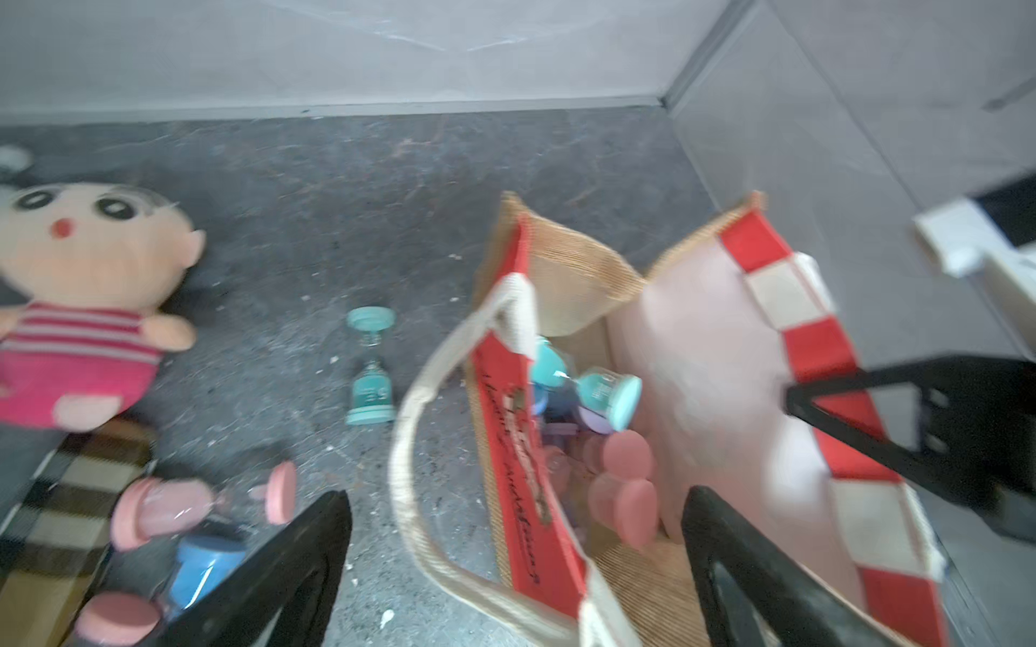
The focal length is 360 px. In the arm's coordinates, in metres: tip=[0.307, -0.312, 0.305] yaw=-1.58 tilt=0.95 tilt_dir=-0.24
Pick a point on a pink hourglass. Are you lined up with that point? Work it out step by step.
Pink hourglass: pixel (150, 513)
Spot straight below the gripper: (425, 499)
Gap right in the picture ~ -0.196 m
Gap up in the picture ~ -0.007 m
Picture right, in the arm's axes = (cos(yaw), sin(yaw)) = (cos(-1.58), sin(-1.58)) = (-0.009, -1.000)
Picture up, in the arm's axes = (-sin(yaw), cos(yaw)) = (1.000, -0.009)
Move = gap right * picture right + gap up * picture up = -0.196 * (-0.009, -1.000) + (-0.007) * (1.000, -0.009) = (-0.005, 0.196) m
Goal = tip + move = (0.307, -0.312) + (-0.005, 0.196) = (0.302, -0.116) m
Distance to move = sqrt((-0.005)**2 + 0.196**2) = 0.196 m
Lined up (within 0.02 m)? 0.196 >= 0.02, so no
